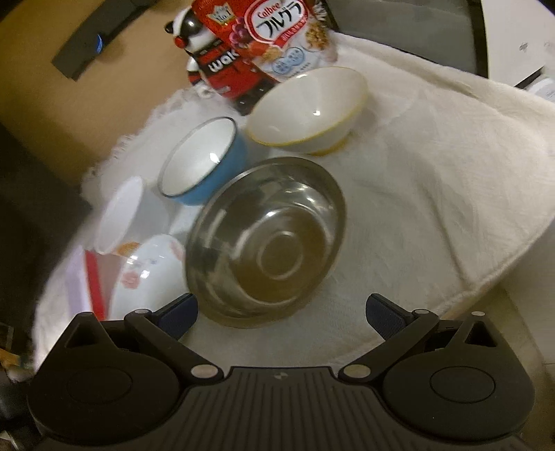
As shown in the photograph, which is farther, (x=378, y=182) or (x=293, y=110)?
(x=293, y=110)

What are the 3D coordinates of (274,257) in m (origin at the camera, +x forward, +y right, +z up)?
(0.277, -0.005, -0.028)

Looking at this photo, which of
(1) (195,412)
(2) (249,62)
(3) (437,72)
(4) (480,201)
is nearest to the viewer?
(1) (195,412)

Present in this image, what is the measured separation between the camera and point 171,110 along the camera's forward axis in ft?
1.583

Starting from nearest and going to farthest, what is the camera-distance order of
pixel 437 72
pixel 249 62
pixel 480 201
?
pixel 480 201
pixel 437 72
pixel 249 62

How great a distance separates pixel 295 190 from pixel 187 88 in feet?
1.310

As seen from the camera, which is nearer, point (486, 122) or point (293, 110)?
point (486, 122)

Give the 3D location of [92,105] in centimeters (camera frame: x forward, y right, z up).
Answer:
(41.0, -40.9, 27.7)

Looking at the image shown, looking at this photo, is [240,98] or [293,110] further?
[240,98]

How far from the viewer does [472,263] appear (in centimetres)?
17.9

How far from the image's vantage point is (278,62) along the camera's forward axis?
372 millimetres

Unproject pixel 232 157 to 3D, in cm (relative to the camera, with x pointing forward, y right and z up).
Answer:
(30.0, -5.5, 8.9)

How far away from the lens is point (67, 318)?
1.366 ft

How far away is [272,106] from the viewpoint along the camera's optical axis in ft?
1.067

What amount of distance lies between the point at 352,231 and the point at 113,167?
528 millimetres

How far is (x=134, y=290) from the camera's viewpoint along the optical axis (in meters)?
0.349

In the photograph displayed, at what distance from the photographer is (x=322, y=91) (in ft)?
1.025

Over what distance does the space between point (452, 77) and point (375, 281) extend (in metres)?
0.269

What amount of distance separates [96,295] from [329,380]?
445 millimetres

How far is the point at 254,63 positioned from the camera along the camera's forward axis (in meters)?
0.374

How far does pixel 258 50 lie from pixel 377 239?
0.350 meters

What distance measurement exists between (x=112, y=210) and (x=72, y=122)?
26.0 centimetres

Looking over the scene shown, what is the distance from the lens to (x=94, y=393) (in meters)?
0.039
